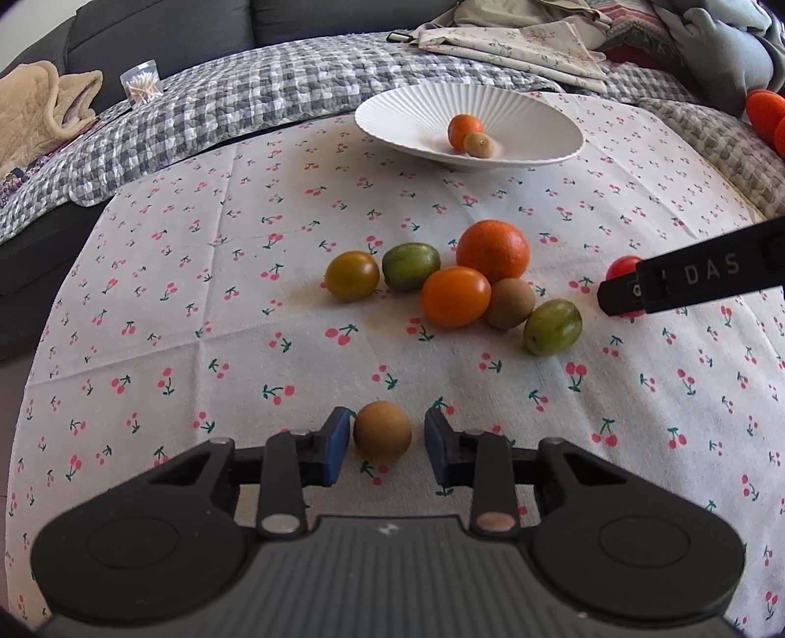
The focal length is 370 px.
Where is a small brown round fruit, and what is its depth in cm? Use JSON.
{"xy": [510, 306], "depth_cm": 18.3}
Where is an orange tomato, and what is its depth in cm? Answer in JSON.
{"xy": [456, 295], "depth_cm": 18.3}
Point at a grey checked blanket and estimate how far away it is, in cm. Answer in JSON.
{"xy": [214, 102], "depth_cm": 37.6}
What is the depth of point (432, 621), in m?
0.04
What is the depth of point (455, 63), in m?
0.41
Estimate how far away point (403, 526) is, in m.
0.06
